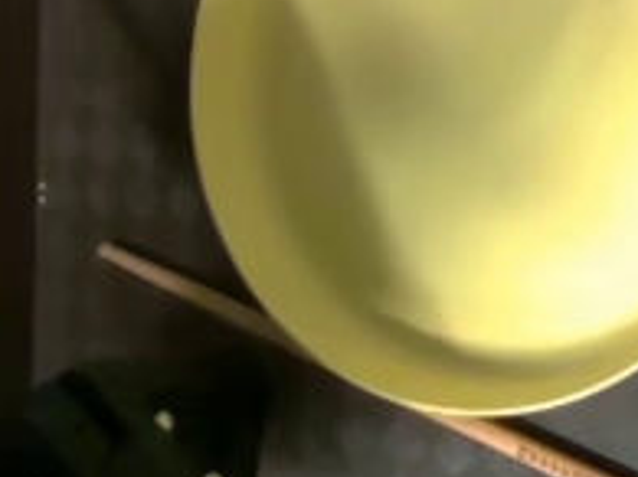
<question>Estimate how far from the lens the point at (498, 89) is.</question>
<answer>around 12 inches</answer>
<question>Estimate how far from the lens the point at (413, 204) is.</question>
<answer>around 13 inches</answer>
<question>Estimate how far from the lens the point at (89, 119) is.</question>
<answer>around 16 inches</answer>
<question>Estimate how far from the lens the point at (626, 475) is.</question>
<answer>around 11 inches</answer>
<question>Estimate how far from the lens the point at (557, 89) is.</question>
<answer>around 12 inches</answer>
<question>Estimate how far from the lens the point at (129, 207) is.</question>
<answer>around 15 inches</answer>
